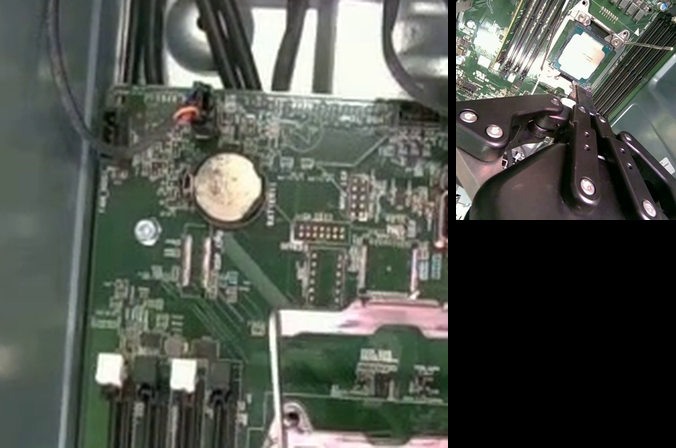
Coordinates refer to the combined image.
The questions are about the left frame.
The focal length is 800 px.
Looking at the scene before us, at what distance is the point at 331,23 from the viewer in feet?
0.846

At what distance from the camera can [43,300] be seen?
22.1 cm

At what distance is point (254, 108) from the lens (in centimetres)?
24.5

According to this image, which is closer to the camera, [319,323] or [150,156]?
[319,323]

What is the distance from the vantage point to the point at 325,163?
23.9 cm

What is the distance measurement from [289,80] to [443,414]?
11.4 cm

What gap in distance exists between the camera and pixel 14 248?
0.202 m

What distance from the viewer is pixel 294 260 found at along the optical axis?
0.237 m

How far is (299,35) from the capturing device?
0.850ft

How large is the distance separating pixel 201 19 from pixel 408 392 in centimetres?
13.3

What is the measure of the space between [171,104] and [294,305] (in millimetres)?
71

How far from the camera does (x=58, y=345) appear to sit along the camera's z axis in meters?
0.232

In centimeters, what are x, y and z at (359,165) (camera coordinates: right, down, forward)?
(4.1, -1.7, 23.7)

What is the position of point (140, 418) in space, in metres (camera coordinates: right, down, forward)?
(-0.024, 0.057, 0.236)

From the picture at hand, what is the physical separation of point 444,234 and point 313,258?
0.130 feet

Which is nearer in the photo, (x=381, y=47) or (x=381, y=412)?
(x=381, y=412)

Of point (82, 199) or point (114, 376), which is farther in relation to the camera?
point (82, 199)
